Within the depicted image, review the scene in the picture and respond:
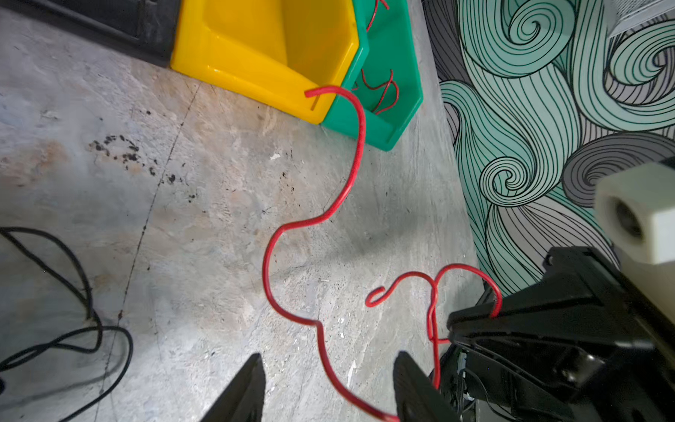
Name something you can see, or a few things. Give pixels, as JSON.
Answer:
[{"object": "knotted black cable", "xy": [70, 287]}, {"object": "red cable", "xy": [266, 268]}]

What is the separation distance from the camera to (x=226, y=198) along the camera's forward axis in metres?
0.18

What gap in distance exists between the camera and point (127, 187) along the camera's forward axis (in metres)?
0.14

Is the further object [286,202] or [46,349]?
[286,202]

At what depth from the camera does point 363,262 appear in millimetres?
289

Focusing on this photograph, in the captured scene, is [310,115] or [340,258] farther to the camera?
[340,258]

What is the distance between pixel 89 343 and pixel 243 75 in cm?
16.6

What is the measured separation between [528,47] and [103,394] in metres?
0.81

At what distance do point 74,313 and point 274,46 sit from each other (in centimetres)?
24.0

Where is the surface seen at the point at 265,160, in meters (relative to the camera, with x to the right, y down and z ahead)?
(-0.062, -0.040, 0.215)

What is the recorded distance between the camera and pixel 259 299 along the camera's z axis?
0.19m

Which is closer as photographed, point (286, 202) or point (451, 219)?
point (286, 202)

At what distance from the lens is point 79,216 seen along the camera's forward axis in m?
0.12

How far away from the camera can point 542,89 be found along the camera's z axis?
1.877ft

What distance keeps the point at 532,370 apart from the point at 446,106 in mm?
656

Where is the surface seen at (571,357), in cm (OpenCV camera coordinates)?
(13.6, 8.0, 14.9)

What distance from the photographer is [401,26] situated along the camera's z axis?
30.7cm

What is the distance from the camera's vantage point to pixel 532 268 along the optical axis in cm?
61.5
